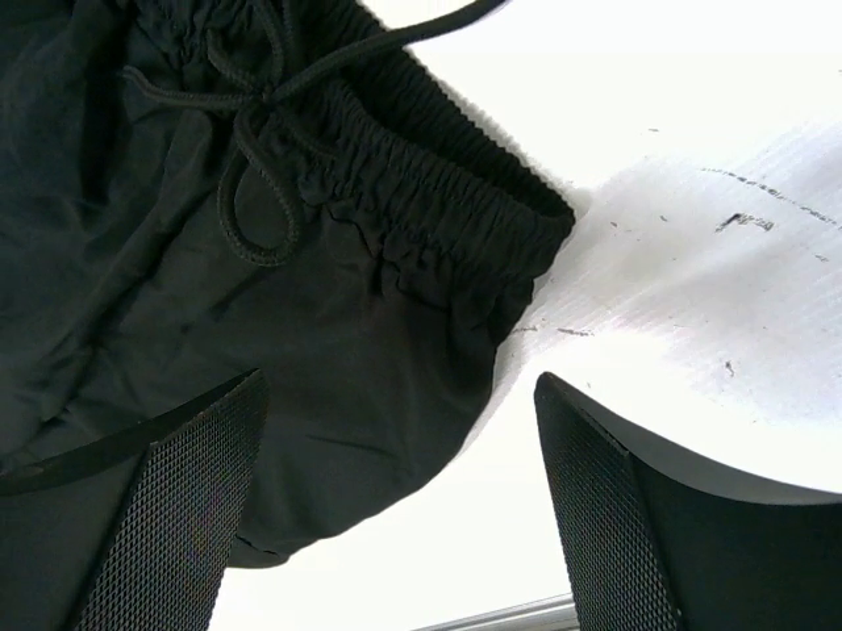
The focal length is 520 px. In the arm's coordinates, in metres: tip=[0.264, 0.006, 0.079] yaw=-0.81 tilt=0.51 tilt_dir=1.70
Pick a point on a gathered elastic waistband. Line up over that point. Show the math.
Gathered elastic waistband: pixel (434, 210)
Spot straight below the gripper: (454, 306)
Gap right in the image ~ -0.009 m
Gap up in the image ~ 0.034 m
Image right, in the arm's axes = (cos(yaw), sin(yaw)) = (cos(-0.81), sin(-0.81)) = (0.689, -0.724)
Image up, in the arm's axes = (-sin(yaw), cos(yaw)) = (0.724, 0.689)
Move = gap right * image right + gap up * image up = -0.009 * (0.689, -0.724) + 0.034 * (0.724, 0.689) = (0.018, 0.030) m
New position = tip + move = (0.264, 0.006) + (0.018, 0.030) = (0.282, 0.036) m
Distance to move = sqrt(0.018**2 + 0.030**2) = 0.035 m
Lined up before moving (within 0.02 m)? 0.035 >= 0.02, so no
